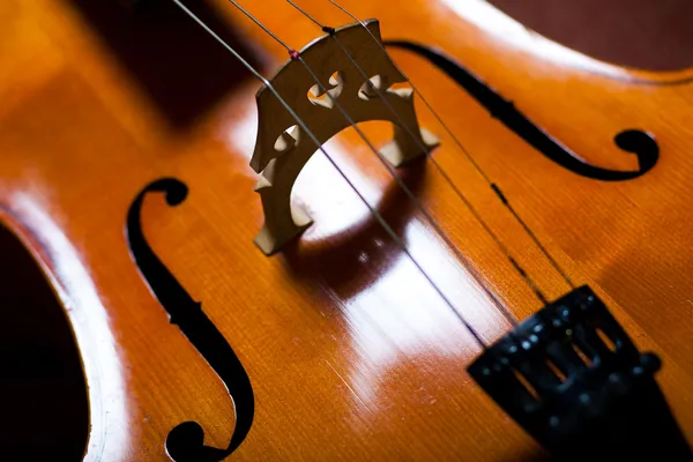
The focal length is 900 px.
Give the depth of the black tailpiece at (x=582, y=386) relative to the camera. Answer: That's 370 millimetres.
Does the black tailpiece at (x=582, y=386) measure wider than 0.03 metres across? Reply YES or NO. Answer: YES.
